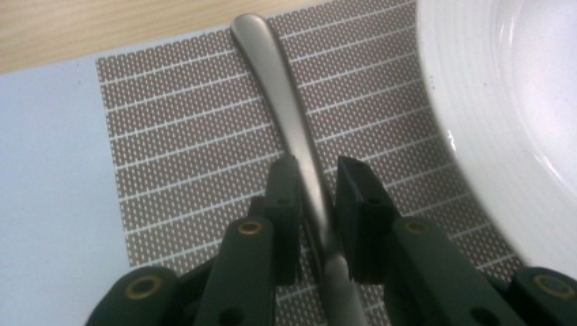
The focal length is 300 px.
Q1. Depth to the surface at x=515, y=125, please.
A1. 9.2 centimetres

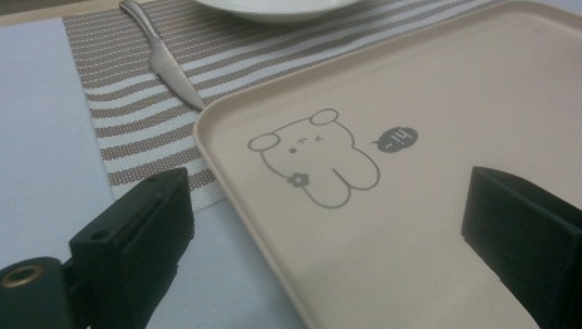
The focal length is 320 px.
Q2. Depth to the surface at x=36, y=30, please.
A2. 31.4 centimetres

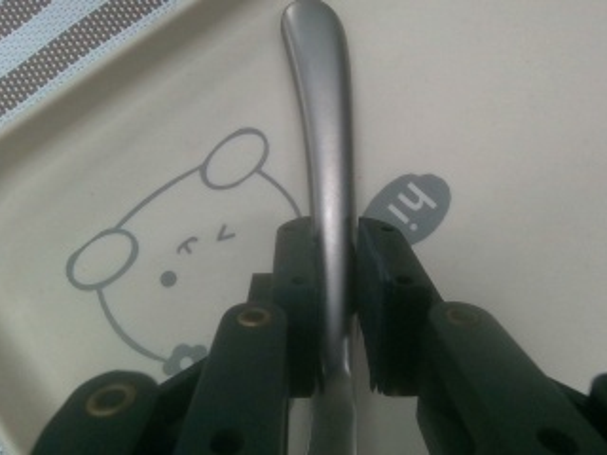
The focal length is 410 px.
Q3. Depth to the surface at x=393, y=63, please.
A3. 12.6 centimetres

